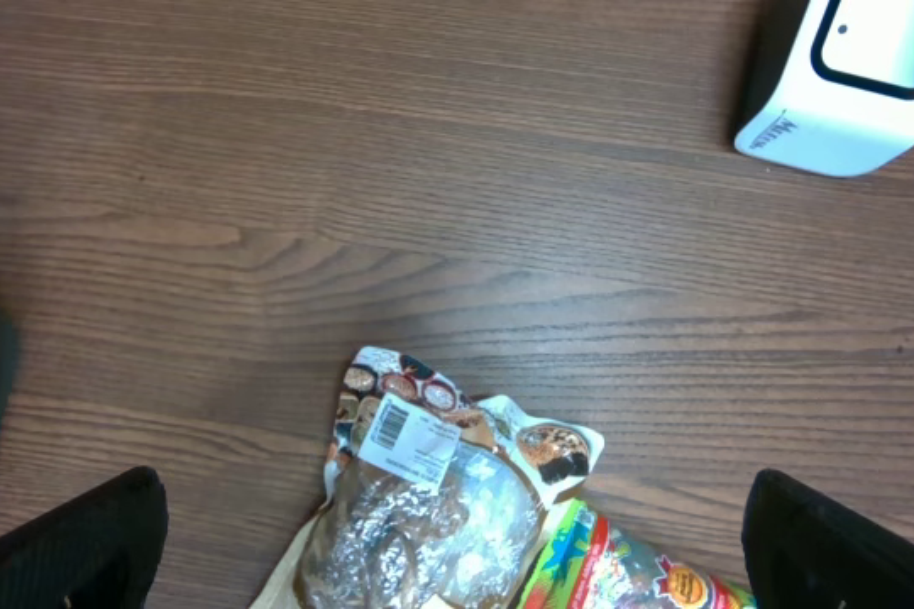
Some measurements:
In the plane normal to the approach direction, the tool must move to align with the white barcode scanner by 0.225 m right and 0.064 m up.
For the fingertips to be even with the white barcode scanner, the arm must advance 0.255 m.
